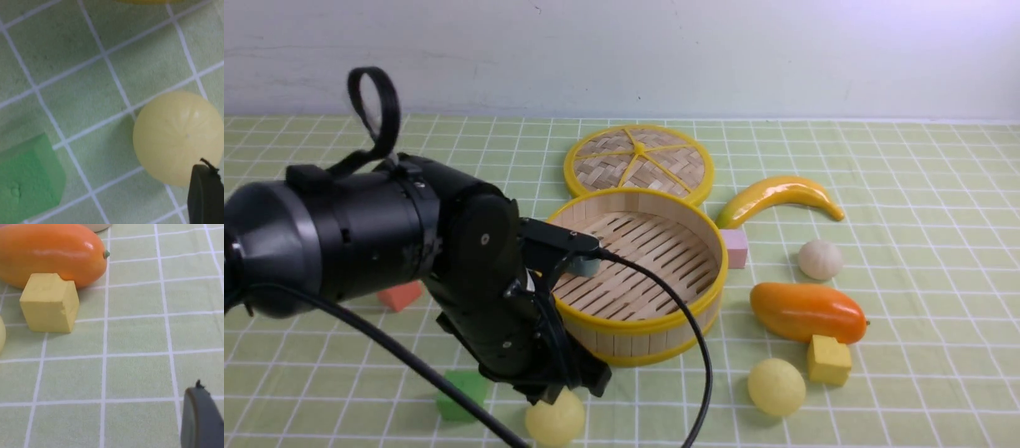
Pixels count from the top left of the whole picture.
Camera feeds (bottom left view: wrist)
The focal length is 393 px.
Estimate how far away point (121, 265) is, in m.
0.366
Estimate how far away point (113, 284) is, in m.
0.347
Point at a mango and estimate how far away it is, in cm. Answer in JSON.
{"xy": [47, 251], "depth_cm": 31.2}
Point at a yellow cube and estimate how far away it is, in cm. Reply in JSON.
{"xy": [48, 301], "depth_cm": 29.3}
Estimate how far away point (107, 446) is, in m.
0.238
